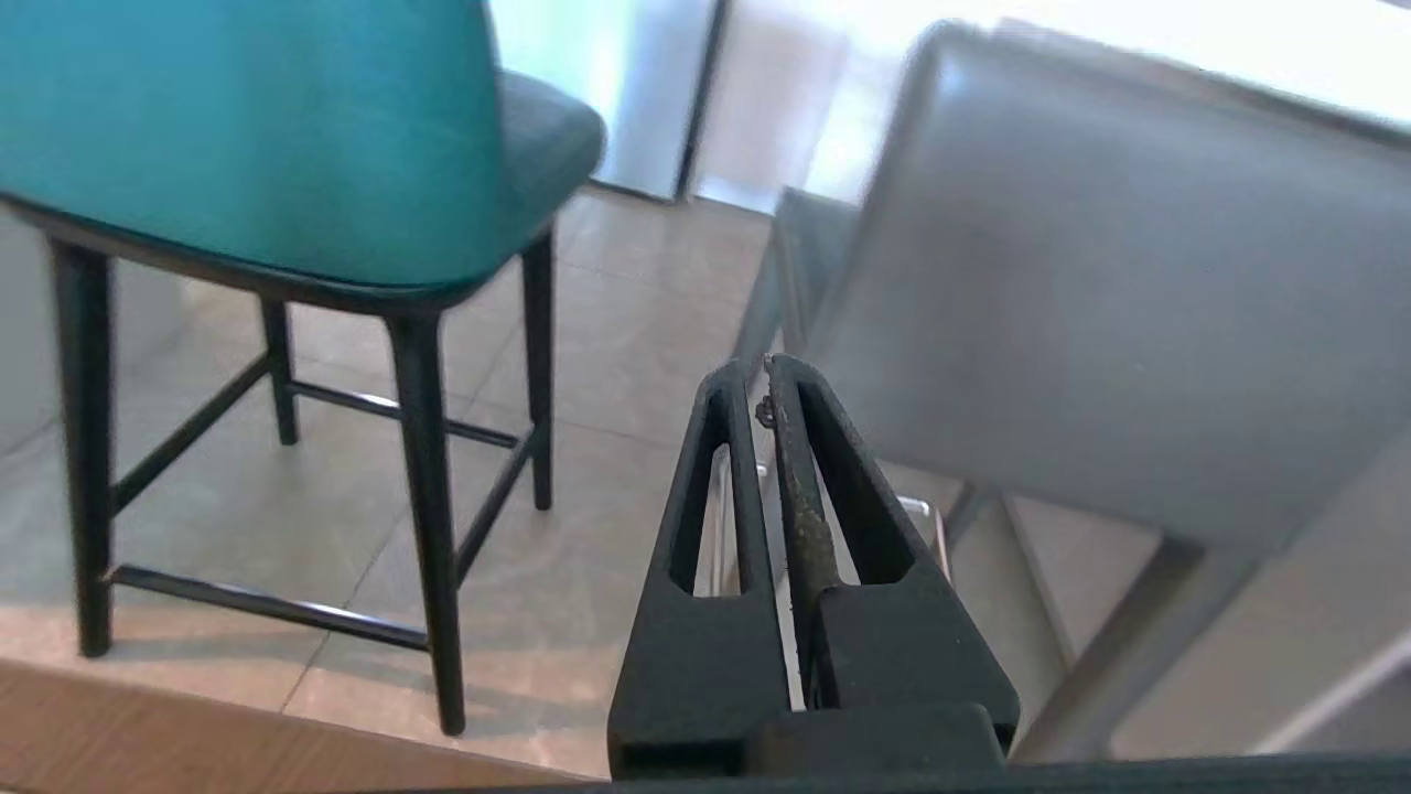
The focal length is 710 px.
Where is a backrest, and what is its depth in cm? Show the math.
Position in the image: (1109, 340)
Edge pixels: (1076, 506), (1192, 73)
Size in pixels = sqrt((1192 - 1076)^2 + (506 - 73)^2) = 448 px
Actual size ≈ 28.0 cm
Depth = focal length * actual size / size in pixels = 710 * 28.0 / 448 = 44.4 cm
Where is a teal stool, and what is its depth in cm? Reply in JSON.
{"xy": [291, 150], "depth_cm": 41.5}
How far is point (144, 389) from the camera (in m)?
1.126
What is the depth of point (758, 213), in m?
2.363
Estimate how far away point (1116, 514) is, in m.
0.503
